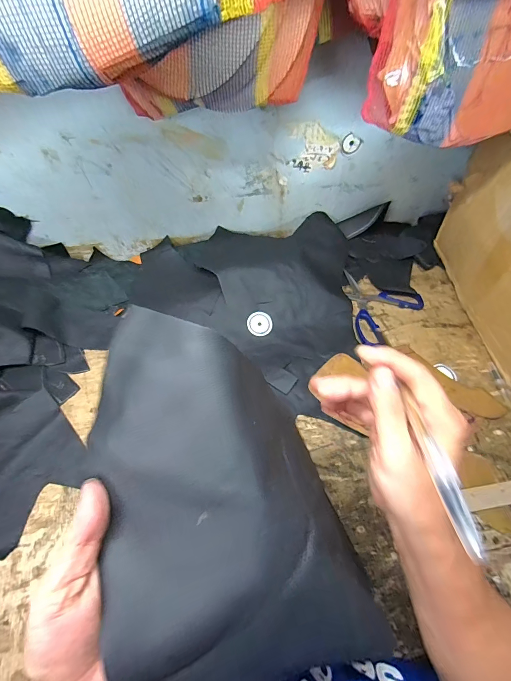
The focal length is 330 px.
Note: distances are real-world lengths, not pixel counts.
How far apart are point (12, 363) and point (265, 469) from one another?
0.450 metres

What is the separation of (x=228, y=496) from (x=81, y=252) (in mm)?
582

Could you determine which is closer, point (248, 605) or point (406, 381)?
point (248, 605)

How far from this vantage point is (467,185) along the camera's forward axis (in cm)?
54.7

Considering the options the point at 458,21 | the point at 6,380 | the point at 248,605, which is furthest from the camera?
the point at 6,380

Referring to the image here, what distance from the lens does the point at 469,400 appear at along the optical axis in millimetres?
483

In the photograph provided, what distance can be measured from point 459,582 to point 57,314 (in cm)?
55.4

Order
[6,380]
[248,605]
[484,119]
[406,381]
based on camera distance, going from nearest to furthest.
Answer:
[248,605] → [406,381] → [484,119] → [6,380]

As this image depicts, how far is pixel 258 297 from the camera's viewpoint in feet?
1.768

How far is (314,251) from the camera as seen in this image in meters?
0.593

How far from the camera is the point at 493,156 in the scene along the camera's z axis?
0.494 metres

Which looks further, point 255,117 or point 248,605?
point 255,117

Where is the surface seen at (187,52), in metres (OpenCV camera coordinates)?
(-0.069, -0.295, 0.338)

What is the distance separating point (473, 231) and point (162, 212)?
52.6 centimetres

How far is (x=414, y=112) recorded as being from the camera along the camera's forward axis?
354 millimetres

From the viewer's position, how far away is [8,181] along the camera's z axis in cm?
49.3

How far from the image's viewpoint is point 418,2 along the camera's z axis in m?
0.301

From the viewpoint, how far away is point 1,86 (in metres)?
0.262

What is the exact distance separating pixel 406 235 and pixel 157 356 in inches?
25.56

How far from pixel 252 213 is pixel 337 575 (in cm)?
56.7

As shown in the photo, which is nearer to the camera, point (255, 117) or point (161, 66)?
point (161, 66)

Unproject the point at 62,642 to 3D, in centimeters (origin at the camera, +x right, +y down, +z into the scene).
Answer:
(-9.0, 14.1, 15.5)

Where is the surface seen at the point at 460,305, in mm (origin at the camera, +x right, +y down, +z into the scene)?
(370, -63, 596)
